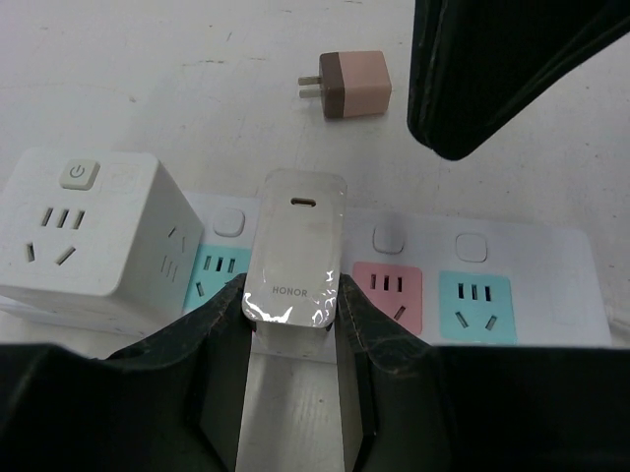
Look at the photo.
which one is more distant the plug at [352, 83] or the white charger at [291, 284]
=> plug
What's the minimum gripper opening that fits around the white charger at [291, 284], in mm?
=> 28
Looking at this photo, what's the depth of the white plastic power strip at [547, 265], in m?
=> 0.187
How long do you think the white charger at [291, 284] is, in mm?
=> 67
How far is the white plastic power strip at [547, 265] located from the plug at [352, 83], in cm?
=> 15.9
